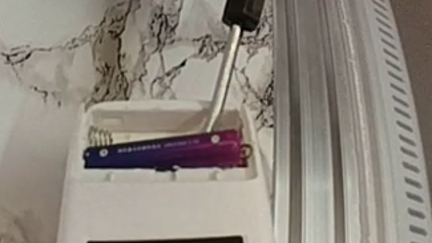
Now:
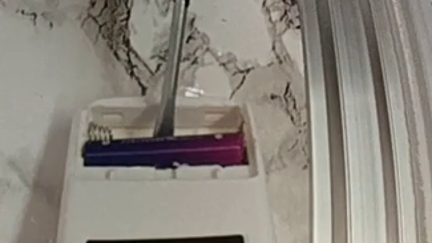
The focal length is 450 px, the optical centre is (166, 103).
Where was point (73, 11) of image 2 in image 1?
[79, 93]
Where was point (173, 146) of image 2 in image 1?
moved
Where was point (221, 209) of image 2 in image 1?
moved
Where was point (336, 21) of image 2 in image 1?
[306, 122]
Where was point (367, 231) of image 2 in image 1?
out of view
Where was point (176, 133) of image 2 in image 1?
moved
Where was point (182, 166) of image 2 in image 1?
moved
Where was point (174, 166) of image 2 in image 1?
moved
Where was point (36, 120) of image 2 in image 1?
[40, 186]
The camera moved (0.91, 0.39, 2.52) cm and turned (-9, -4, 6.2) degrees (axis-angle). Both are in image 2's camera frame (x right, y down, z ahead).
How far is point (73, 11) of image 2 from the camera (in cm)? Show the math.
Match in image 1: (79, 93)
Lens distortion: small
Corrected for the turn = (79, 93) rotated by (9, 4, -6.2) degrees = (106, 30)
Parallax in x = 106 - 73 = 33 px
Pixels from centre = 106 - 166 = -60 px
Depth = (focal length * move right - pixels from centre * move ahead) / parallax = (450 * 0.91 - (-60) * 2.52) / 33 = (409.5 - (-151.2)) / 33 = 560.7 / 33 = 17.0 cm
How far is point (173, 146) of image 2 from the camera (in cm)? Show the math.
Match in image 1: it moved, so can't triangulate
Estimated depth ~ 12.0 cm
